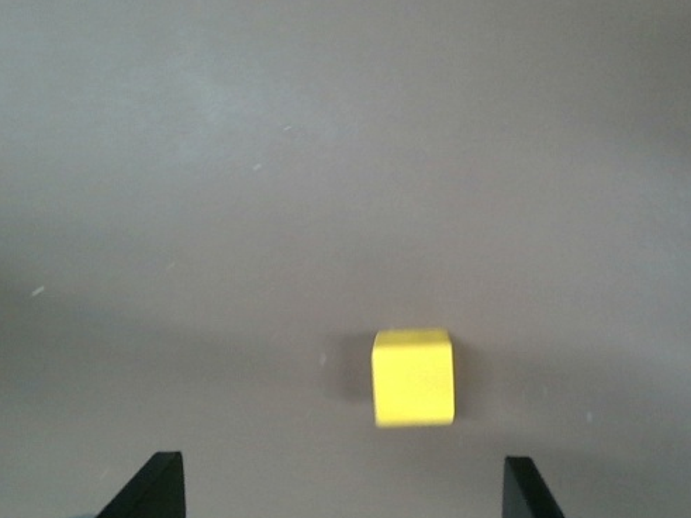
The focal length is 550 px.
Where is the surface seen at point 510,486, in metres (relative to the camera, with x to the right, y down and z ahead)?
(0.043, 0.059, 0.136)

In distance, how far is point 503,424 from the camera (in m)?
0.379

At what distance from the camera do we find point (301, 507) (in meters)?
0.405

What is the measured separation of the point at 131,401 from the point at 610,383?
34.9cm

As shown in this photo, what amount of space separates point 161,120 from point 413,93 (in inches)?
7.04

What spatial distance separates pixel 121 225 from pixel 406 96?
0.735ft

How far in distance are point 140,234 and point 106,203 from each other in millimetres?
33

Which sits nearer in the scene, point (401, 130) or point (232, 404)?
point (401, 130)

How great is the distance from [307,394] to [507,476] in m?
0.273

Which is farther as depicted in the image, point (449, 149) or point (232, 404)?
point (232, 404)

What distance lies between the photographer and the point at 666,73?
0.347m

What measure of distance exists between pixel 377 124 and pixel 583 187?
147 millimetres

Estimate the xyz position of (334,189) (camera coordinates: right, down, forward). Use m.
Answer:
(-0.007, -0.048, 0.383)

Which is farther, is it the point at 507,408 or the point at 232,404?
the point at 232,404

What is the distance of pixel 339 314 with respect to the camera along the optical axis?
1.279 feet

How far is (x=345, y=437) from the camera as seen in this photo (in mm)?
396

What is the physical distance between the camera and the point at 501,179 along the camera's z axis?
367 millimetres

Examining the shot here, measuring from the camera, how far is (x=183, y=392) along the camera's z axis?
410 mm

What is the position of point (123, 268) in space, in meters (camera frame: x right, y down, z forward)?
(-0.162, 0.007, 0.410)

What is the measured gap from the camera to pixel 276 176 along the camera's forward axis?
1.275 feet

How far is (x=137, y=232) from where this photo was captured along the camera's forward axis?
40.6 centimetres
